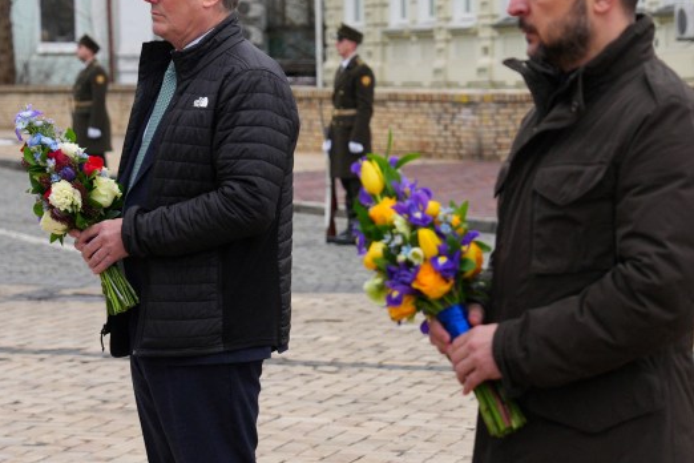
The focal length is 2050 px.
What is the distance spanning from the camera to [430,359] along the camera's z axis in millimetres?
11486

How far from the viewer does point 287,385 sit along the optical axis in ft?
34.6

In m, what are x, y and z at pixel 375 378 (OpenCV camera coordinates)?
(0.15, 0.78, 10.80)

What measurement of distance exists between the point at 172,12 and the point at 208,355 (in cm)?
84

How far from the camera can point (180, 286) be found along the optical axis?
501 cm

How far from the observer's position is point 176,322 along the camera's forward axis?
16.4 ft

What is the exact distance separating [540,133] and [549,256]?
0.22 meters

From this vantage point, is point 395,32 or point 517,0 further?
point 395,32

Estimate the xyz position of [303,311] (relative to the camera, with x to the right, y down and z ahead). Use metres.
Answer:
(-0.29, 0.54, 13.68)

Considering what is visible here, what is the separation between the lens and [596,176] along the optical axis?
142 inches

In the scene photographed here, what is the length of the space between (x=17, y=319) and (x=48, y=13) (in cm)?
4182

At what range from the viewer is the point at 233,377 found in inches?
199

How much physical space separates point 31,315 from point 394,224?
987 cm

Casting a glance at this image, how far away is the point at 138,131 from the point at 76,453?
372 cm

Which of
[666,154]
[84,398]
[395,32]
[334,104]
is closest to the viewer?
[666,154]

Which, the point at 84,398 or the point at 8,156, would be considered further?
the point at 8,156

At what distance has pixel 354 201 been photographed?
4164mm

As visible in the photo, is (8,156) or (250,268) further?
(8,156)

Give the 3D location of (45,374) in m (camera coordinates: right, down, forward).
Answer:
(-1.60, 0.76, 10.93)

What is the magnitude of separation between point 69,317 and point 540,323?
9982mm

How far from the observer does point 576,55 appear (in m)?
3.70

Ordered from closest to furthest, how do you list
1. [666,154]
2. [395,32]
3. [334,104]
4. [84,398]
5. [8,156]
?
[666,154], [84,398], [334,104], [8,156], [395,32]

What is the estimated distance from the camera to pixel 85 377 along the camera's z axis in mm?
10832
